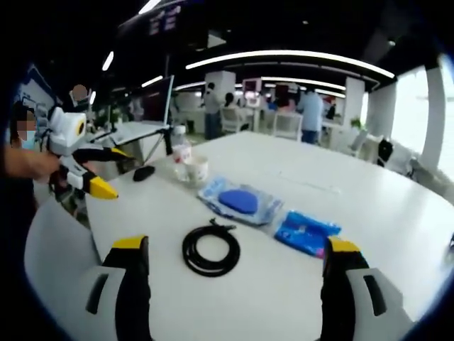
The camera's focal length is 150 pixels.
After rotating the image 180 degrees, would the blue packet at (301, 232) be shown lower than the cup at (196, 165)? no
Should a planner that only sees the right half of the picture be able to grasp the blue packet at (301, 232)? yes
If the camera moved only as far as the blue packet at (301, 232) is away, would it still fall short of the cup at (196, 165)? yes
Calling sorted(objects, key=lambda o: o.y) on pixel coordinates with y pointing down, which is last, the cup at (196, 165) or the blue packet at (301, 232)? the blue packet
